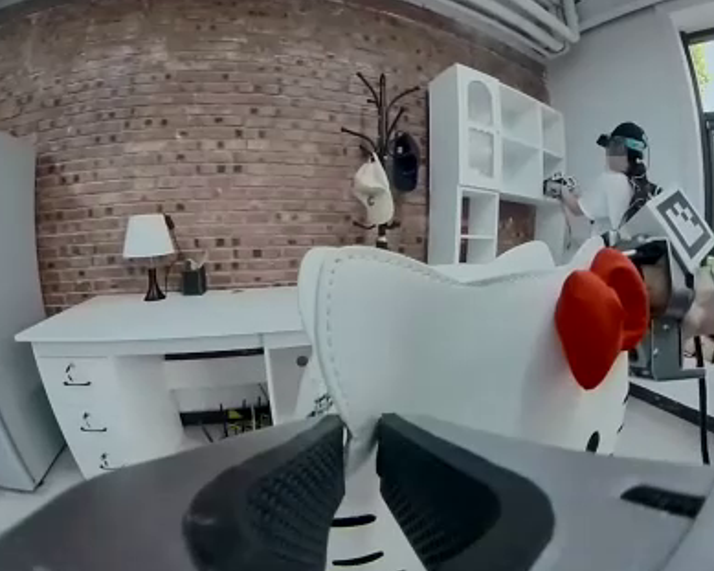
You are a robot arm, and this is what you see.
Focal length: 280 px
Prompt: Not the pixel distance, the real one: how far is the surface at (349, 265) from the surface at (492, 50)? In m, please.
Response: 2.510 m

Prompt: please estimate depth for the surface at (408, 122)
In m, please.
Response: 1.471 m

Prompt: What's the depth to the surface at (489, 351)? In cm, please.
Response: 12.7 cm

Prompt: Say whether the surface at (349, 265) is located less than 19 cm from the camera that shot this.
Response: yes

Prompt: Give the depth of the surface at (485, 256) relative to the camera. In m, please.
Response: 1.489 m

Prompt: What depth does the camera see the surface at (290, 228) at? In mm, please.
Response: 1376 mm

